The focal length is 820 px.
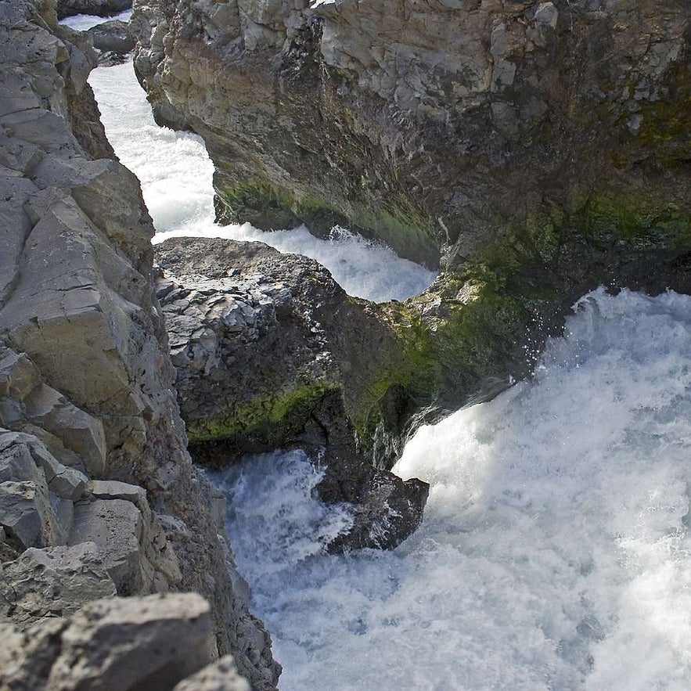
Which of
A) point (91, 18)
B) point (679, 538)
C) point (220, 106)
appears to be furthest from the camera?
point (91, 18)

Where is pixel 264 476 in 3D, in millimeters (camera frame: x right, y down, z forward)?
(-934, 1509, 9406)

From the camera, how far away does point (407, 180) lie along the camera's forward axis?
40.3 feet

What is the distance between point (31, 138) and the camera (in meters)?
6.35

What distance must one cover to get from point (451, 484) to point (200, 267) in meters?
4.19

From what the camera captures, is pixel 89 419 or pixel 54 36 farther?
pixel 54 36

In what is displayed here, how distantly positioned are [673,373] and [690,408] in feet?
2.35

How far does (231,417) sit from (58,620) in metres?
6.79

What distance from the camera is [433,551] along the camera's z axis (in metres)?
9.14

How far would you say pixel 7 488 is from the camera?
4.26m

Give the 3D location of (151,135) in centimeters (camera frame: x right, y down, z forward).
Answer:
(-506, -547, 2138)

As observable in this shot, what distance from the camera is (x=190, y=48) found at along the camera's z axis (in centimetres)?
1431

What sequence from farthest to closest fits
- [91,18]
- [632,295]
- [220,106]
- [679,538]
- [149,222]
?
[91,18], [220,106], [632,295], [679,538], [149,222]

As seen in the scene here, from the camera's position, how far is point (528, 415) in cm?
1108

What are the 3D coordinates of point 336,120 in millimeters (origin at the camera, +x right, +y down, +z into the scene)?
(-139, -3639, 13281)

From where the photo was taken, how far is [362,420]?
32.1 ft

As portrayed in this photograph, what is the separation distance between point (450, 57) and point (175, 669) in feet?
34.9

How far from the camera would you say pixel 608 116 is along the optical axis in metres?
11.7

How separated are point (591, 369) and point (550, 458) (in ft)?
5.82

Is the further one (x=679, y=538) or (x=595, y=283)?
(x=595, y=283)

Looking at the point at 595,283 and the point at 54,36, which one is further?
the point at 595,283

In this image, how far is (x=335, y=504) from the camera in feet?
30.7

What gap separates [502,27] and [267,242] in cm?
654
